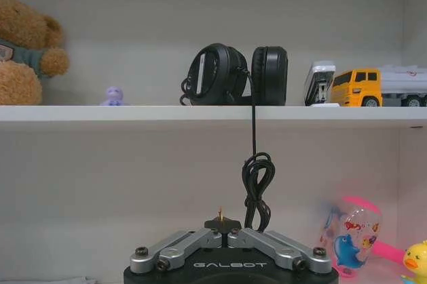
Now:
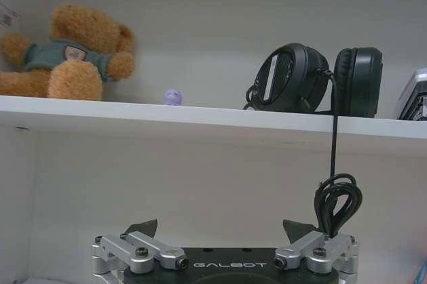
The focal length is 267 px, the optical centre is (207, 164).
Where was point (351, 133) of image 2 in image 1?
[267, 119]
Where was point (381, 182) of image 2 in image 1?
[298, 151]
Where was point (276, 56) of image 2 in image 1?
[204, 55]
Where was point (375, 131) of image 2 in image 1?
[283, 116]
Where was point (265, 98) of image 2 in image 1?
[197, 92]
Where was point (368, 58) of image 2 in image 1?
[275, 56]
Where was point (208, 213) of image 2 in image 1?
[157, 194]
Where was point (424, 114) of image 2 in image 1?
[320, 98]
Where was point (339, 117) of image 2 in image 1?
[256, 107]
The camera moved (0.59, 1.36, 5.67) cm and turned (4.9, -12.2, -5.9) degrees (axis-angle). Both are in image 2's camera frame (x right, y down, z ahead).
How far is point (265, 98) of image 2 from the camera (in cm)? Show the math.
In image 1: (197, 92)
Lens distortion: small
Corrected for the turn = (197, 92) rotated by (-4.9, 12.2, 5.9) degrees = (260, 117)
Parallax in y = 117 - 98 = 19 px
Pixels from centre = 117 - 164 = -47 px
Depth = (focal length · move down - pixels from centre · move ahead) / parallax = (267 · 1.36 - (-47) · 5.67) / 19 = (363.12 - (-266.49)) / 19 = 629.61 / 19 = 33.1 cm
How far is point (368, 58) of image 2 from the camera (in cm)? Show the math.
In image 1: (275, 56)
Lens distortion: small
Corrected for the turn = (275, 56) rotated by (-4.9, 12.2, 5.9) degrees = (347, 85)
Parallax in y = 85 - 58 = 27 px
Pixels from centre = 85 - 164 = -79 px
Depth = (focal length · move down - pixels from centre · move ahead) / parallax = (267 · 1.36 - (-79) · 5.67) / 27 = (363.12 - (-447.93)) / 27 = 811.05 / 27 = 30.0 cm
